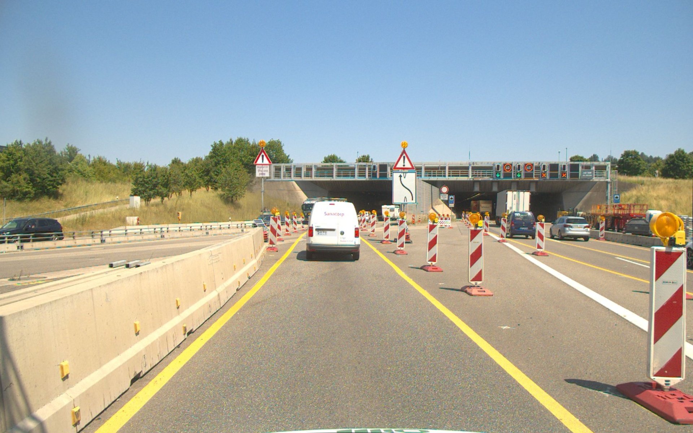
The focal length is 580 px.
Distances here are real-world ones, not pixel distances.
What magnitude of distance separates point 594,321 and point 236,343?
5.27m

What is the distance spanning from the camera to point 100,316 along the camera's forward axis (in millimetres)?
4603

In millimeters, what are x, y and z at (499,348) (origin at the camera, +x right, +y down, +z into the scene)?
(1717, 1505, 6787)

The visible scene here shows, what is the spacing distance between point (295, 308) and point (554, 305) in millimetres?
4542

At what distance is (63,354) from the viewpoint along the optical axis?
3.97 m

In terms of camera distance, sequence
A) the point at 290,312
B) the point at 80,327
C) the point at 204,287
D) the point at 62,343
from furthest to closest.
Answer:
the point at 290,312 → the point at 204,287 → the point at 80,327 → the point at 62,343

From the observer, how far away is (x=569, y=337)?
745 cm

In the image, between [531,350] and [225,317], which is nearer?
[531,350]

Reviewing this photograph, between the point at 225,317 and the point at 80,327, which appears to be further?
the point at 225,317

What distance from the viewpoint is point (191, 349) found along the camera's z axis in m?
6.59

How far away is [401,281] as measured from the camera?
43.7 feet

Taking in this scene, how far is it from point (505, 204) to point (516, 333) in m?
57.4

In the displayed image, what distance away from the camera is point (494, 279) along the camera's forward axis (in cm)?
1419

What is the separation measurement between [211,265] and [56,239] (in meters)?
27.1

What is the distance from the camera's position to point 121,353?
4.95 meters

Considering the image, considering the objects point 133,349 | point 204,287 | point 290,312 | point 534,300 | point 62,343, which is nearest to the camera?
point 62,343

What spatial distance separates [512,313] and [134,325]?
6.05 metres

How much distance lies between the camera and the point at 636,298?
1131 centimetres

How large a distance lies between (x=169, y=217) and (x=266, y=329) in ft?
228

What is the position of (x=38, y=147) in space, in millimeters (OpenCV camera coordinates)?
(-42819, -8616, 79640)

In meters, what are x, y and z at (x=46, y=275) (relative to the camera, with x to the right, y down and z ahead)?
(-7.32, 1.42, 13.96)

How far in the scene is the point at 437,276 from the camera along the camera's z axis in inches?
580

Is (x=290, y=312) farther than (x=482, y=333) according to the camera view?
Yes
